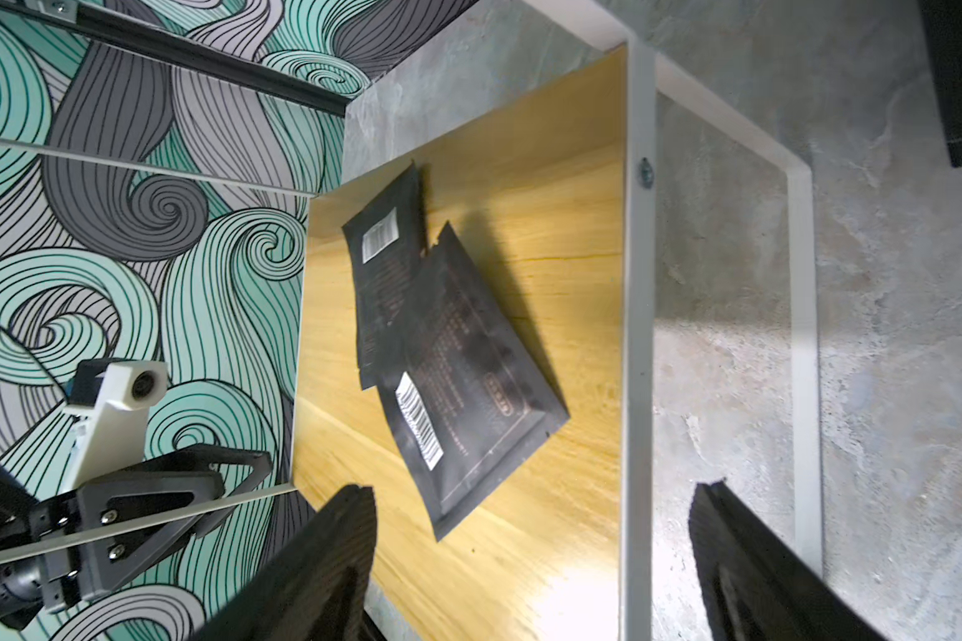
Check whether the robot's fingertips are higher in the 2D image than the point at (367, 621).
Yes.

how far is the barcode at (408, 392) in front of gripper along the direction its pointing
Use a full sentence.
Along the tool axis, the barcode at (408, 392) sits beyond the tool tip by 7.7 cm.

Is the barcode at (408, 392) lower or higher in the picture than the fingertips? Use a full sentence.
In the picture, the barcode at (408, 392) appears higher than the fingertips.

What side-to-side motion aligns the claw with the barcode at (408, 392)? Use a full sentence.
The horizontal offset in the image from the tool tip to the barcode at (408, 392) is 5.1 cm left.

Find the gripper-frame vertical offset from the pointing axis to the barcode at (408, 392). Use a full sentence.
The TCP, moving up or down in the tool frame to center on the barcode at (408, 392), needs to go 3.9 cm down.

